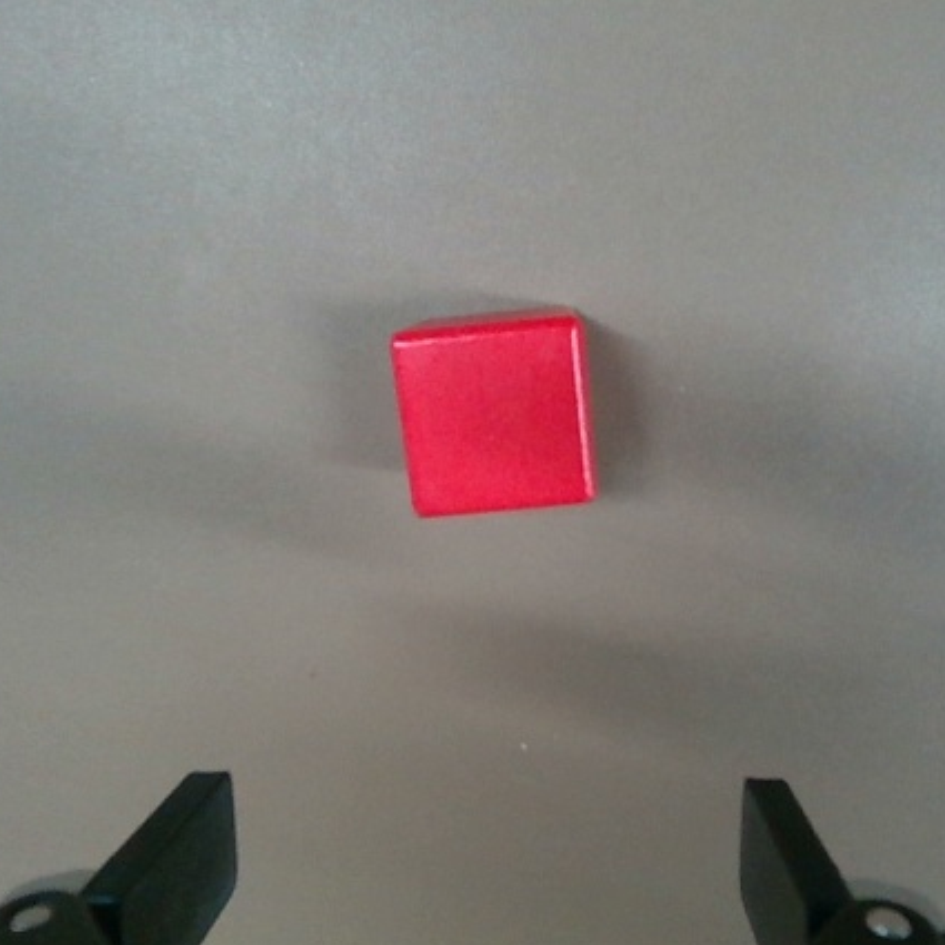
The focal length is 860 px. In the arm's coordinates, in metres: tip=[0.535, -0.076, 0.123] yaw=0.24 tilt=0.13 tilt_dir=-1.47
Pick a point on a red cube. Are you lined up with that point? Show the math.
Red cube: at (494, 385)
Going straight down, the gripper lands at: (518, 608)
Offset right in the image ≈ -0.002 m
Offset up in the image ≈ 0.079 m
Image right, in the arm's axes = (cos(yaw), sin(yaw)) = (cos(0.24), sin(0.24)) = (0.971, 0.238)
Image up, in the arm's axes = (-sin(yaw), cos(yaw)) = (-0.238, 0.971)
Move = offset right · image right + offset up · image up = -0.002 · (0.971, 0.238) + 0.079 · (-0.238, 0.971) = (-0.021, 0.076) m
Target = tip + move = (0.535, -0.076) + (-0.021, 0.076) = (0.514, 0.000) m
Distance to move = √((-0.021)² + 0.076²) = 0.079 m
Lined up (within 0.02 m)? 0.079 ≥ 0.02, so no
